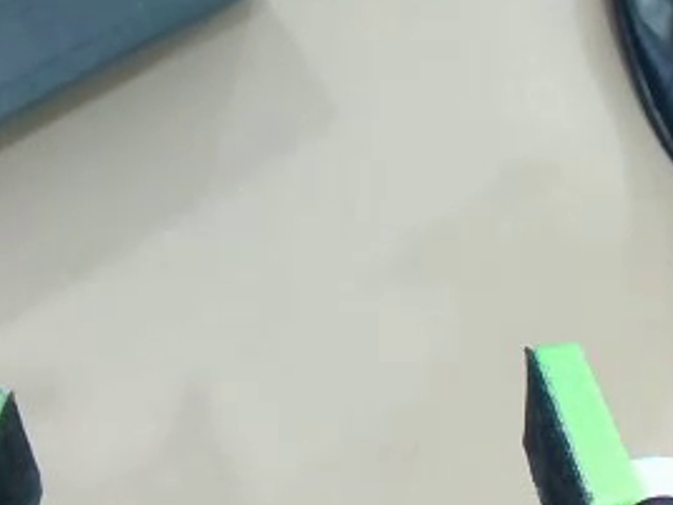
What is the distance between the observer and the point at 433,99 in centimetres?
46.7

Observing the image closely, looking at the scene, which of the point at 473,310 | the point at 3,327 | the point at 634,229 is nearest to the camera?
the point at 3,327

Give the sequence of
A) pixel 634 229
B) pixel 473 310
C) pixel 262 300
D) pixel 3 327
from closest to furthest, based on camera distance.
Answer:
pixel 3 327 → pixel 262 300 → pixel 473 310 → pixel 634 229

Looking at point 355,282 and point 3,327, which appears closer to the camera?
point 3,327

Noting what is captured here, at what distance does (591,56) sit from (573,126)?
0.157 ft

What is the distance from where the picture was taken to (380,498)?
0.42 m

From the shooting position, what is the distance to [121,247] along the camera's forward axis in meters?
0.40

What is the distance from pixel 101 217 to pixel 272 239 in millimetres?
80

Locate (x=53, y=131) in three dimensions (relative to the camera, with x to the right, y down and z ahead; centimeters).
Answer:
(-12.9, -5.4, 40.2)

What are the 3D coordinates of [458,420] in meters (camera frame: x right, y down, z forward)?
(0.060, 0.083, 0.440)

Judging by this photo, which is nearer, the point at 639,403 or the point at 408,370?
the point at 408,370

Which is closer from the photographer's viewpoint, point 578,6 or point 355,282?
point 355,282

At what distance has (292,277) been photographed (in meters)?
0.43

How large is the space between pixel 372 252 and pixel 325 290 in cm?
3.1

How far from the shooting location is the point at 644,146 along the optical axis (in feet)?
1.66

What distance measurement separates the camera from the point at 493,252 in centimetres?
46.2

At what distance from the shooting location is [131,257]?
404mm

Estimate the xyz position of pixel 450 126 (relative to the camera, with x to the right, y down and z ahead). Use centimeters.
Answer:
(6.0, -6.4, 46.8)

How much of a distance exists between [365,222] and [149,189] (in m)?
0.10

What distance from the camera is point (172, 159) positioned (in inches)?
16.44

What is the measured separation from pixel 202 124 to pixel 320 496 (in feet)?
0.60

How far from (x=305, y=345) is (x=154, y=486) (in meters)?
0.10

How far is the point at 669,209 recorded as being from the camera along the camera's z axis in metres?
0.50
